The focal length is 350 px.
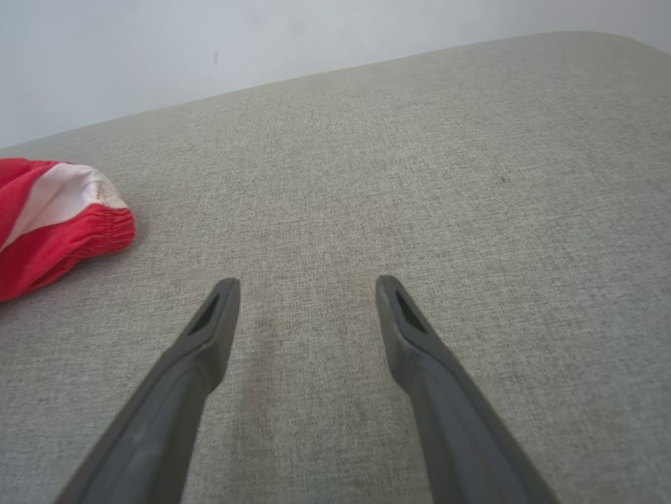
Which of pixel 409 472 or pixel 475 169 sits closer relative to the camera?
pixel 409 472

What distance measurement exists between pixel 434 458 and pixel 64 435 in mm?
129

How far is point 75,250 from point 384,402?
144 millimetres

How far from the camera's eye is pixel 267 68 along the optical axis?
0.481 metres

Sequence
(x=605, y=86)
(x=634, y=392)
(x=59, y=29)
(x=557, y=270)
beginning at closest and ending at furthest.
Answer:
(x=634, y=392), (x=557, y=270), (x=605, y=86), (x=59, y=29)

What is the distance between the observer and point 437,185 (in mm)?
174

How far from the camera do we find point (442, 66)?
0.290 metres

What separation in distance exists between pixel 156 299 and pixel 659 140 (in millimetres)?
260

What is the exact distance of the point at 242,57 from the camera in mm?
470

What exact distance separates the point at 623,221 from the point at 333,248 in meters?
0.121

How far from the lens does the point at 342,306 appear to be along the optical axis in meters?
0.132

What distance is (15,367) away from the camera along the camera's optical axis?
133mm

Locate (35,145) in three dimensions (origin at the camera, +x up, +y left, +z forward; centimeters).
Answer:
(10.0, 27.8, 30.8)

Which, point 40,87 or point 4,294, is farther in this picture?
point 40,87

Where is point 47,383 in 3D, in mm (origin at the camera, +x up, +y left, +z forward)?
(-52, 115, 126)

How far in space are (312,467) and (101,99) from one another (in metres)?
0.584

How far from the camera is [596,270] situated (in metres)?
0.130

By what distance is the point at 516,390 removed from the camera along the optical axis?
4.12 inches

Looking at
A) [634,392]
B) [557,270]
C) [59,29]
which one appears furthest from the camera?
[59,29]

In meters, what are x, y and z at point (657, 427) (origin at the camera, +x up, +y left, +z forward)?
(-0.050, -0.092, 0.093)

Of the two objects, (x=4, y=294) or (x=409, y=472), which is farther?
(x=4, y=294)

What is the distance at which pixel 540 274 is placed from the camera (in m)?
0.131

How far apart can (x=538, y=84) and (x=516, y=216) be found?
0.478 feet
